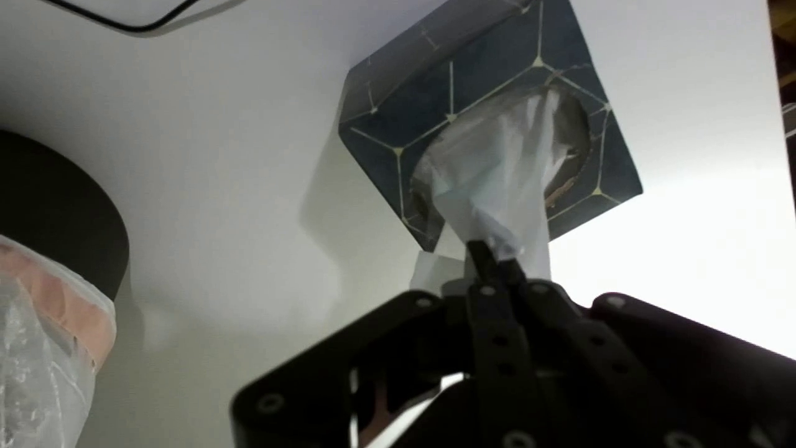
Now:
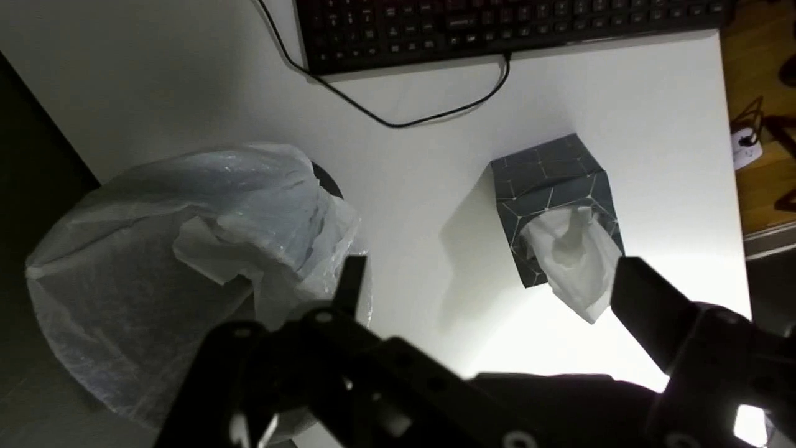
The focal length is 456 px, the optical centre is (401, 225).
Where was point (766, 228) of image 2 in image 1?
hidden
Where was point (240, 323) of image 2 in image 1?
on the gripper
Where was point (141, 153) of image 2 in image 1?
out of view
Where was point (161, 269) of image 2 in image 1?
out of view
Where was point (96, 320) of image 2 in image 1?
out of view
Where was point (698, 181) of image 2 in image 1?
[711, 33]
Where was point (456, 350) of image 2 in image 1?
hidden
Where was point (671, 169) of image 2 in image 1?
[665, 20]
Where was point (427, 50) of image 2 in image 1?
out of view
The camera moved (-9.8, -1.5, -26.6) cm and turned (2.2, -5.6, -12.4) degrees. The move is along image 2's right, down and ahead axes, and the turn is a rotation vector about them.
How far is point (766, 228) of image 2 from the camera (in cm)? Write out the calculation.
Same point in image 1: hidden, so can't triangulate
Depth by eye ≈ 134.4 cm
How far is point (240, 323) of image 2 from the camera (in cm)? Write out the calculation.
Same point in image 1: it moves with the camera, so can't triangulate
Depth by eye ≈ 10.8 cm
